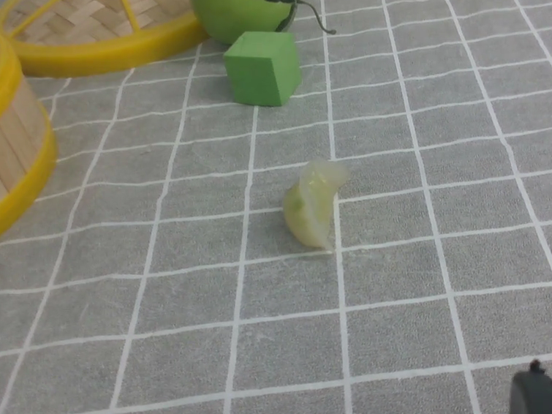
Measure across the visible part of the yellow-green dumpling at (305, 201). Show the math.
Physical size ~ 2.7 cm
Edge pixels: (283, 197), (334, 207)
Size in the image = sqrt((334 - 283)**2 + (207 - 197)**2) = 52 px
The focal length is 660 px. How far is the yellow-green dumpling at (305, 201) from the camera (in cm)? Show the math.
Depth = focal length * physical size / size in the image = 660 * 2.7 / 52 = 34.3 cm
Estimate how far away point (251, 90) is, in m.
0.431
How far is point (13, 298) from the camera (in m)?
0.332
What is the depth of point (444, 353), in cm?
27.5
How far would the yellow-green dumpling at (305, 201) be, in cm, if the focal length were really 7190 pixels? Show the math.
Depth = focal length * physical size / size in the image = 7190 * 2.7 / 52 = 373.3 cm
